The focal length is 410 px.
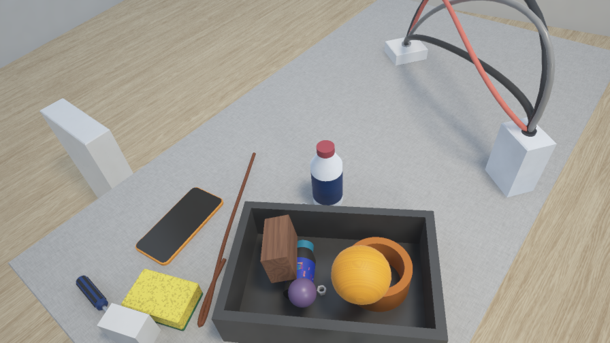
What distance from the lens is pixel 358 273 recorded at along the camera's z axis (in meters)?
0.518

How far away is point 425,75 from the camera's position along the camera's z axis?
1.013m

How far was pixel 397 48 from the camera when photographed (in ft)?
3.439

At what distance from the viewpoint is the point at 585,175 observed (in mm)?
1932

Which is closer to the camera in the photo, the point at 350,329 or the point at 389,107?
the point at 350,329

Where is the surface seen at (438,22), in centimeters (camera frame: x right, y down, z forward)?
(38.3, -42.6, 118.7)

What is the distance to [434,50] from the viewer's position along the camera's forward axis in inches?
42.83

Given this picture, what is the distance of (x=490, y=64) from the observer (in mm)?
1028

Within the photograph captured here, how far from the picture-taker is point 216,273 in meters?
0.667

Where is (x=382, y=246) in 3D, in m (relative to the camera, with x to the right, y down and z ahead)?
(0.119, 0.114, 0.636)

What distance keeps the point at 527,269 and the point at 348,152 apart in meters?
1.185

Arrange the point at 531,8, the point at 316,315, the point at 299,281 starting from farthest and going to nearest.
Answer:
the point at 531,8, the point at 316,315, the point at 299,281

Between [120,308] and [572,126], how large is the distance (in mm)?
902

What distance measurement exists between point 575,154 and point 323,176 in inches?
73.44

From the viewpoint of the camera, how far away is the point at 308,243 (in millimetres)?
658

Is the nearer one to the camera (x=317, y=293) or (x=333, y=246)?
(x=317, y=293)

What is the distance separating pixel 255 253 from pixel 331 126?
0.347 meters
